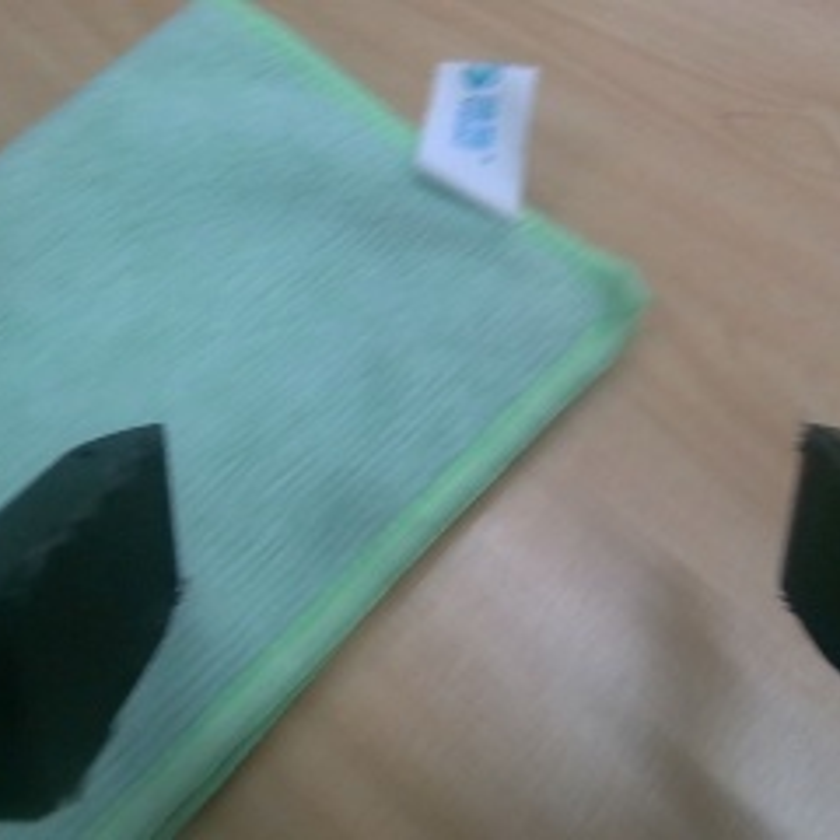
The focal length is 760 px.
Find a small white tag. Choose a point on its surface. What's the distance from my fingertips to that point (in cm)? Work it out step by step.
Where the fingertips would meet: pixel (471, 478), depth ≈ 11.2 cm
Small white tag: pixel (477, 120), depth ≈ 15.1 cm
Ahead = object depth − fingertip depth = 15.1 − 11.2 = 3.9 cm
Right of the fingertips ≈ 0.5 cm
Down from the fingertips ≈ -6.8 cm
Straight-line distance = √(ahead² + right² + down²) = √(3.9² + 0.5² + (-6.8)²) = 7.9 cm
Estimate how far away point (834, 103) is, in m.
0.17
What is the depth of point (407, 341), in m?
0.15
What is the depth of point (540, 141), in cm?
17.0
